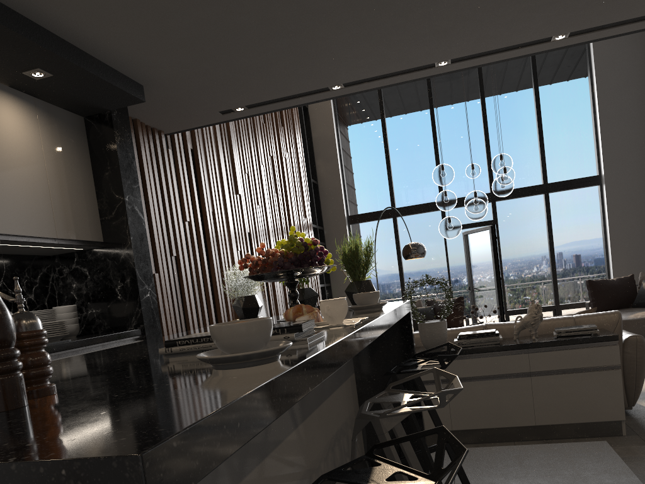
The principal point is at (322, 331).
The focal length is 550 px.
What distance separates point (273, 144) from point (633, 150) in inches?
229

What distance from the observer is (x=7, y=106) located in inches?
115

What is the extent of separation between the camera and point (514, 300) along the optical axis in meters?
9.66

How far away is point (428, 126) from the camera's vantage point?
9702 mm

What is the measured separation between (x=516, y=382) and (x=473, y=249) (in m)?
6.74

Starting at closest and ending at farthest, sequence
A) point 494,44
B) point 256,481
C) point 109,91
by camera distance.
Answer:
1. point 256,481
2. point 109,91
3. point 494,44

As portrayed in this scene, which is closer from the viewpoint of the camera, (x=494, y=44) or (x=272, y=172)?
(x=494, y=44)

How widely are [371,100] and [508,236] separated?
3438 mm

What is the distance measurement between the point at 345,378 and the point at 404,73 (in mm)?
2464

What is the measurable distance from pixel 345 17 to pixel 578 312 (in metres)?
2.84

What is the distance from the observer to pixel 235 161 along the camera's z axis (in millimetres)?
5710

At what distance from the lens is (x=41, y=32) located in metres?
2.59

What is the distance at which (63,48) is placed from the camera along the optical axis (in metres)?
2.73

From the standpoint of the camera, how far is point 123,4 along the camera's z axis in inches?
98.3

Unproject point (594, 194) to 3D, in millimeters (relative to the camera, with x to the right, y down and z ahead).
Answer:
(4524, -2286, 9177)

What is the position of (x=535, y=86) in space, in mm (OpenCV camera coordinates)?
(3519, -4067, 9127)

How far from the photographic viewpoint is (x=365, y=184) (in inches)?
396

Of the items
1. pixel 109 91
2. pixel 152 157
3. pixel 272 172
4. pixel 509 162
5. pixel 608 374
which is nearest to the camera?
pixel 109 91

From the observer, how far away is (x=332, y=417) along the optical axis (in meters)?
2.13

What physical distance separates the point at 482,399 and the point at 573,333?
0.78m

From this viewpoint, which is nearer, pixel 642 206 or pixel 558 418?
pixel 558 418

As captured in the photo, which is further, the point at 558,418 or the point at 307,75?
the point at 558,418

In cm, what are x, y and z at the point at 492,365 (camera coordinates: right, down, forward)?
(120, 24, 391)
